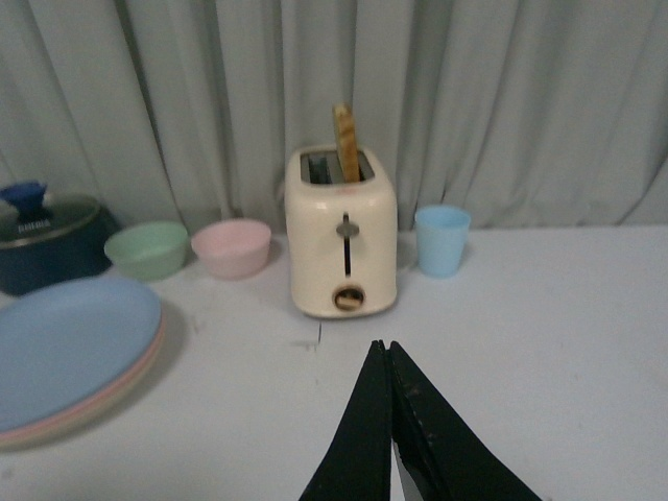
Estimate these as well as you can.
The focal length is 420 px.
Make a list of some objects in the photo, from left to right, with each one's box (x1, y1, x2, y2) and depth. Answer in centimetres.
1. gray curtain: [0, 0, 668, 231]; 60.2 cm
2. blue plate: [0, 278, 162, 446]; 48.0 cm
3. dark blue pot: [0, 196, 118, 295]; 57.1 cm
4. glass pot lid: [0, 195, 101, 250]; 59.9 cm
5. green bowl: [104, 221, 189, 282]; 67.2 cm
6. pink bowl: [191, 218, 271, 280]; 66.8 cm
7. cream toaster: [285, 145, 398, 317]; 45.0 cm
8. bread slice: [333, 103, 360, 183]; 49.3 cm
9. light blue cup: [415, 205, 471, 278]; 55.5 cm

